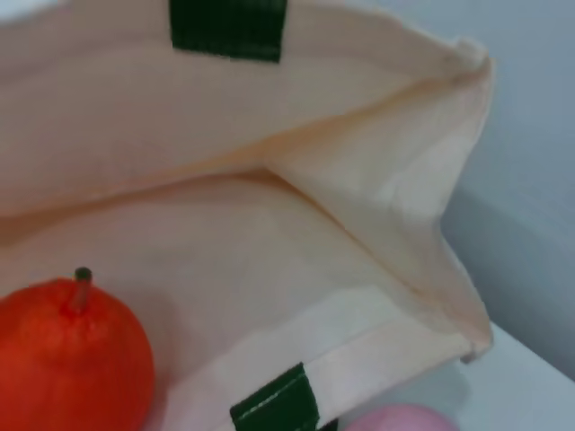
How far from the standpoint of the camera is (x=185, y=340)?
0.30 meters

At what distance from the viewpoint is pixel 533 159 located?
1.018ft

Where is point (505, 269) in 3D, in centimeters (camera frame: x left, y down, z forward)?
(-13.9, 3.5, 36.1)

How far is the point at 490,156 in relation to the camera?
0.33 m

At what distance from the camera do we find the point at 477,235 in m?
0.36

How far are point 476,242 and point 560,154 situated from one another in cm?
9.0

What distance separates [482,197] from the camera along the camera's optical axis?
34.8 centimetres

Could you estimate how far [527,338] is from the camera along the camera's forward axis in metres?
0.37

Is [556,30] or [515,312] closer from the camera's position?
[556,30]

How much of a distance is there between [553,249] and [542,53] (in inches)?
4.61

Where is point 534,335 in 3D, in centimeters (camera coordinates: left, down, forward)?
(-16.0, 7.9, 36.5)

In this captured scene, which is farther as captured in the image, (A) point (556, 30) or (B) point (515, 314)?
(B) point (515, 314)

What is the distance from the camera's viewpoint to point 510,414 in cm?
29.0

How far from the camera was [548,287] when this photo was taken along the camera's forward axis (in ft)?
1.12

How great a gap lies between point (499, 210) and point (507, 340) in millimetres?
80

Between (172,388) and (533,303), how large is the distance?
23.2cm

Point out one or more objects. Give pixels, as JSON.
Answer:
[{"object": "bag", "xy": [270, 224]}, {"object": "orange", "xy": [66, 355]}, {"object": "peach", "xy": [400, 420]}]
